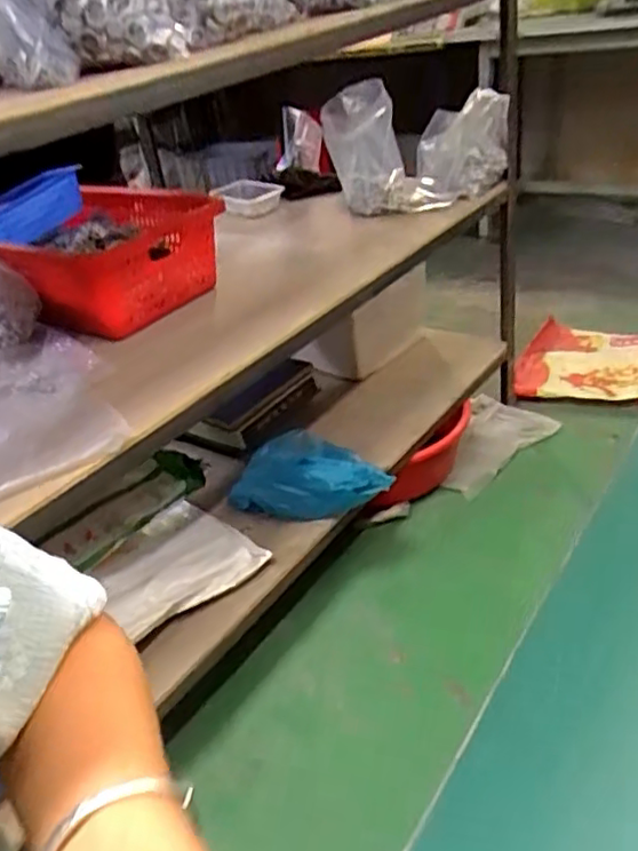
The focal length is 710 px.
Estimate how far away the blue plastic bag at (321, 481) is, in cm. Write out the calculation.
Endpoints: (248, 460), (386, 490)
Physical size ~ 26.5 cm
Size in the image = sqrt((386 - 248)**2 + (490 - 460)**2) = 141 px
Distance = focal length * physical size / size in the image = 710 * 26.5 / 141 = 133.4 cm
